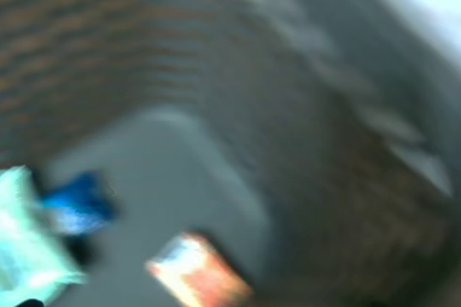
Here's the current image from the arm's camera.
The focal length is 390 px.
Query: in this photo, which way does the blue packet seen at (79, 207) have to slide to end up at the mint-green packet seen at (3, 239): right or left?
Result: left
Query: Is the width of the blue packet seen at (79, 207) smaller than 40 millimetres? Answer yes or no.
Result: no
